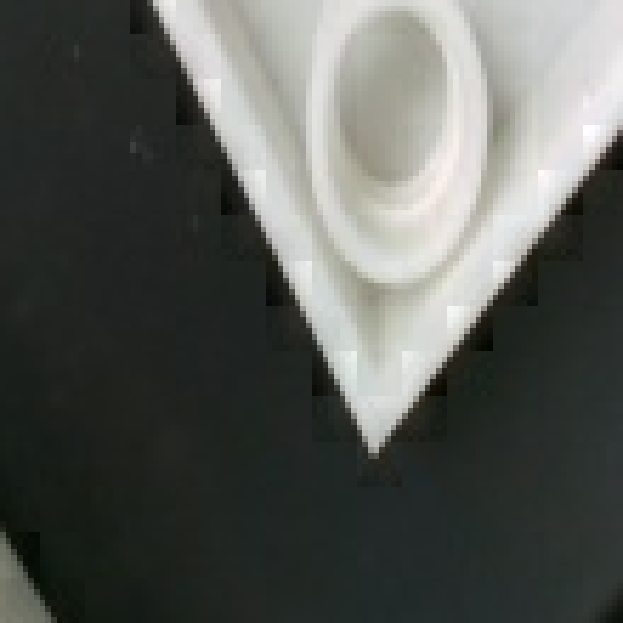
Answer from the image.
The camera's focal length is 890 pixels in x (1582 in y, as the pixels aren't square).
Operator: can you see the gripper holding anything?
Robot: No, no grasp is visible
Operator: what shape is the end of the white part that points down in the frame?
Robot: It tapers to a sharp, V-shaped point.
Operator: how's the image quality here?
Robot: Blurry and low-res, with blocky compression artifacts
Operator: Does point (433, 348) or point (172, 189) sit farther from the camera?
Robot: point (172, 189)
